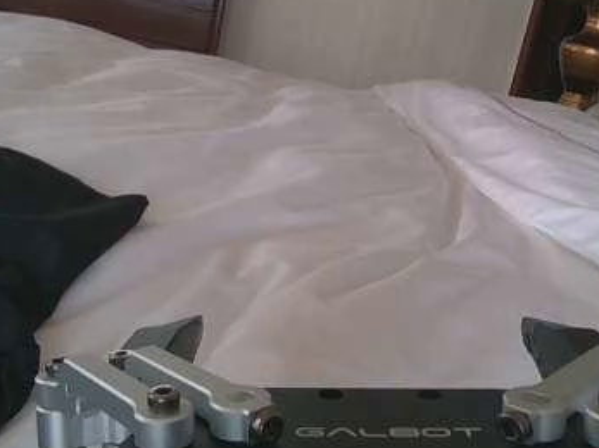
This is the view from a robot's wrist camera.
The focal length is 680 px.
closer one? the point at (64, 255) / the point at (171, 228)
=> The point at (64, 255).
depth from camera for the point at (368, 212)
Give it in cm.
=> 61.3 cm.
does the camera sit more than 30 cm from the point at (264, 186)
=> Yes.
Range to the point at (373, 166) in cm?
=> 77.1 cm.
which one is more distant the point at (104, 54) or the point at (299, 73)
=> The point at (299, 73).
Estimate how far the point at (64, 255) lies from the point at (264, 186) in the physical scene. Give it in cm.
=> 26.0 cm.
